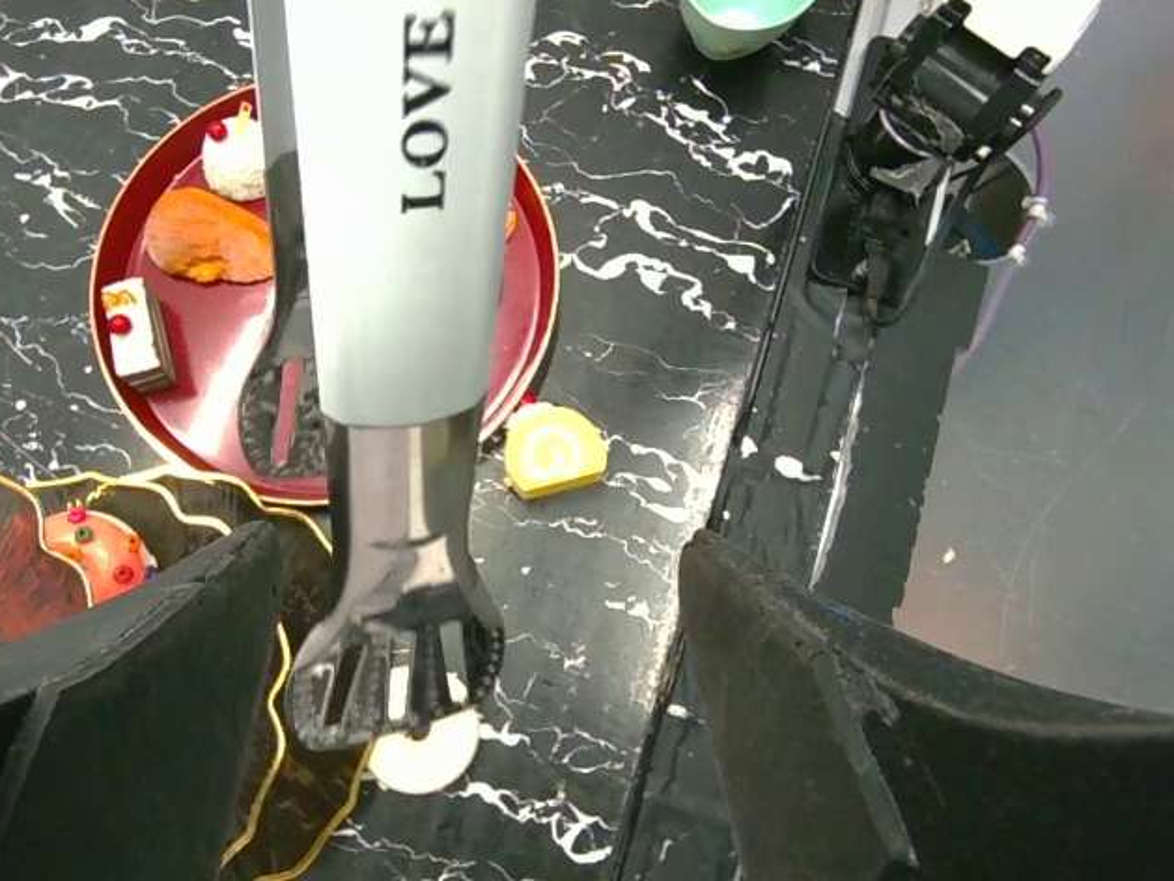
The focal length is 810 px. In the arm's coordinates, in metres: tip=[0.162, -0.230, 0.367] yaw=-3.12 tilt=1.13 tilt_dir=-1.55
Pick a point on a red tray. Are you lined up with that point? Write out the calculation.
Red tray: pixel (215, 316)
Going straight down, the gripper lands at: (477, 616)
Offset right in the picture ≈ -0.176 m
Offset up in the picture ≈ 0.194 m
Picture right, in the arm's axes = (cos(yaw), sin(yaw)) = (cos(-3.12), sin(-3.12)) = (-1.000, -0.022)
Picture up, in the arm's axes = (-sin(yaw), cos(yaw)) = (0.022, -1.000)
Move = offset right × picture right + offset up × picture up = -0.176 × (-1.000, -0.022) + 0.194 × (0.022, -1.000) = (0.180, -0.190) m
Target = tip + move = (0.162, -0.230) + (0.180, -0.190) = (0.342, -0.420) m
Distance to move = √(0.180² + (-0.190)²) = 0.262 m
Lined up (within 0.02 m)? 0.262 ≥ 0.02, so no
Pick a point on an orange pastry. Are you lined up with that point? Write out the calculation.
Orange pastry: pixel (209, 241)
Going straight down, the gripper lands at: (477, 616)
Offset right in the picture ≈ -0.177 m
Offset up in the picture ≈ 0.238 m
Picture right, in the arm's axes = (cos(yaw), sin(yaw)) = (cos(-3.12), sin(-3.12)) = (-1.000, -0.022)
Picture up, in the arm's axes = (-sin(yaw), cos(yaw)) = (0.022, -1.000)
Move = offset right × picture right + offset up × picture up = -0.177 × (-1.000, -0.022) + 0.238 × (0.022, -1.000) = (0.182, -0.234) m
Target = tip + move = (0.162, -0.230) + (0.182, -0.234) = (0.344, -0.464) m
Distance to move = √(0.182² + (-0.234)²) = 0.296 m
Lined up (within 0.02 m)? 0.296 ≥ 0.02, so no
